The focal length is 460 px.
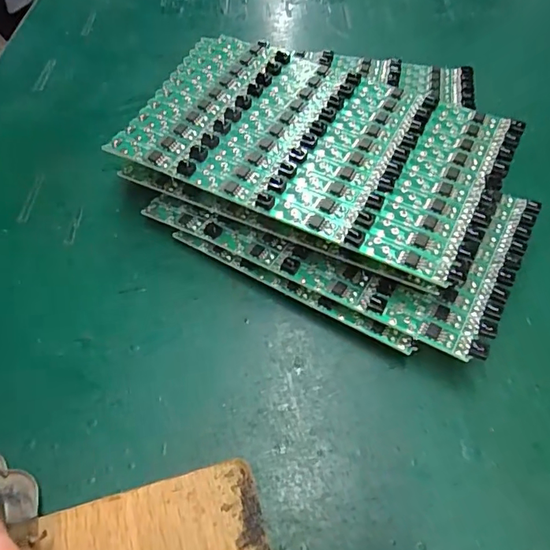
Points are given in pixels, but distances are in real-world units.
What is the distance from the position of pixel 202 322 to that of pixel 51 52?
204 millimetres

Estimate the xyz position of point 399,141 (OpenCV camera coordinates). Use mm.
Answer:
(45, -48, 166)

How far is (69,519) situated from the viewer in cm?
11.9

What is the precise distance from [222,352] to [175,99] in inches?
3.98

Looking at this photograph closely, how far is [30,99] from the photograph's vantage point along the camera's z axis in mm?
237

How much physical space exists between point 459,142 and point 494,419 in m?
0.095

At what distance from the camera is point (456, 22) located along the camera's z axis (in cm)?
28.8

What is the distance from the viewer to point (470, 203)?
0.150 meters

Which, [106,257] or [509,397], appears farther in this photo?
[106,257]

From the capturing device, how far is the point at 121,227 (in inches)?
7.30

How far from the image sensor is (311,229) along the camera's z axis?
14.7cm

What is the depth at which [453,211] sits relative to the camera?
14.9 centimetres

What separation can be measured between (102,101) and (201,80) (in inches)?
2.98

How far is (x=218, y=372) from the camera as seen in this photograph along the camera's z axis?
15.0 centimetres

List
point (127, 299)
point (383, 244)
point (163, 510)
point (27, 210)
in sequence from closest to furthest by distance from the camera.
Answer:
point (163, 510)
point (383, 244)
point (127, 299)
point (27, 210)

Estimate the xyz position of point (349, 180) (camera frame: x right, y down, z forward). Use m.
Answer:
(0.026, -0.032, 0.158)

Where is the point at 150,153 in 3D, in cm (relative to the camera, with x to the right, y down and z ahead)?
(-4.4, -4.3, 16.5)

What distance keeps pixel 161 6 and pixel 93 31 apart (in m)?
0.047

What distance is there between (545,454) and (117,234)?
0.164 meters

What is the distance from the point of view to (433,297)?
149 mm

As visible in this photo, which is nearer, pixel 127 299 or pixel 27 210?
pixel 127 299

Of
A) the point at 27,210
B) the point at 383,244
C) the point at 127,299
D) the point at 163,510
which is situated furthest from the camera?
the point at 27,210

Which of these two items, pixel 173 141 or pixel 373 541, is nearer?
pixel 373 541
